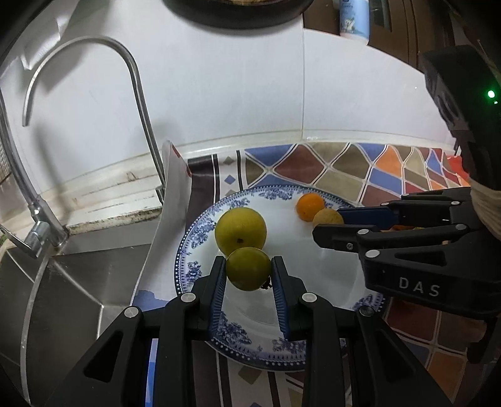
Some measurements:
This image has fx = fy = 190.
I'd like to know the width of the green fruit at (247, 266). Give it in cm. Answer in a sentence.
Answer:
In reality, the green fruit at (247, 266) is 2.9 centimeters wide.
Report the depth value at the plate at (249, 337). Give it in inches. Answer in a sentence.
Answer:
The plate at (249, 337) is at a depth of 4.9 inches.
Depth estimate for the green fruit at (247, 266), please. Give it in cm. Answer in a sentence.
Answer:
The depth of the green fruit at (247, 266) is 11.6 centimeters.
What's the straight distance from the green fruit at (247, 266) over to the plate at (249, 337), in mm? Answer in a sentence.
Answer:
Between the green fruit at (247, 266) and the plate at (249, 337), the distance is 61 millimeters.
